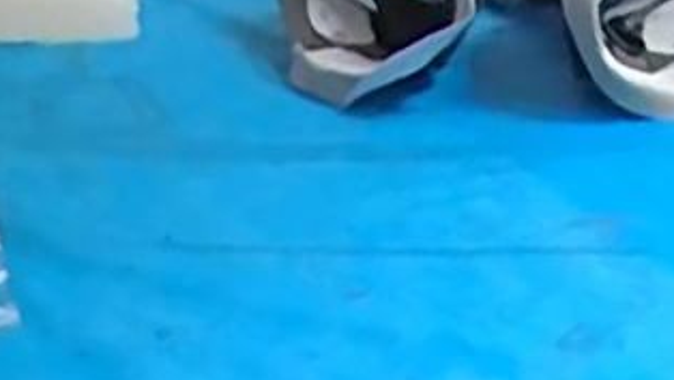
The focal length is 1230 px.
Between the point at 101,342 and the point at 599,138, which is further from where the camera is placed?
the point at 599,138

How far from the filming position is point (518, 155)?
81.8cm

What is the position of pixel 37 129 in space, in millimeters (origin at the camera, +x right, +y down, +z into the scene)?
(-218, -44, 919)

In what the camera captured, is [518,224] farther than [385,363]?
Yes

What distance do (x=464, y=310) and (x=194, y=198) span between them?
0.801ft

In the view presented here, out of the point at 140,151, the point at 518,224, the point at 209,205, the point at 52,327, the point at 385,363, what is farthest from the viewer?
the point at 140,151

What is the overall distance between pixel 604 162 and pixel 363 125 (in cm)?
18.6

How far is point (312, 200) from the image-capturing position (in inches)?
30.68

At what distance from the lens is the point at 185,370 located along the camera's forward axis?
23.11 inches

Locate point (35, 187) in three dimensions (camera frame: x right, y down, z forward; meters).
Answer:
(-0.199, -0.002, 0.835)

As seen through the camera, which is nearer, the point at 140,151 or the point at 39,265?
the point at 39,265

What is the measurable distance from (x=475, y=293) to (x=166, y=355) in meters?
0.162

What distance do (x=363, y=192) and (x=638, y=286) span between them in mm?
223

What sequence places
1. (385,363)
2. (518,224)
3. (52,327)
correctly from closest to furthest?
(385,363) < (52,327) < (518,224)

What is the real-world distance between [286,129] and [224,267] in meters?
0.235

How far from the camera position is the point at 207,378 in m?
0.577

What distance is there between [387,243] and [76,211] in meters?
0.213

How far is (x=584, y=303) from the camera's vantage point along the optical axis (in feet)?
2.016

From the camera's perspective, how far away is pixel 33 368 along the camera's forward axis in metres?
0.623

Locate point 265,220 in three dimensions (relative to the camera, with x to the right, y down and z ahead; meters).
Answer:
(-0.043, 0.018, 0.752)

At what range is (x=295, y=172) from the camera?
0.840 meters

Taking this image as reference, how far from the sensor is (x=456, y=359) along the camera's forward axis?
0.588 m

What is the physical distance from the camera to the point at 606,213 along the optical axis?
0.718 meters
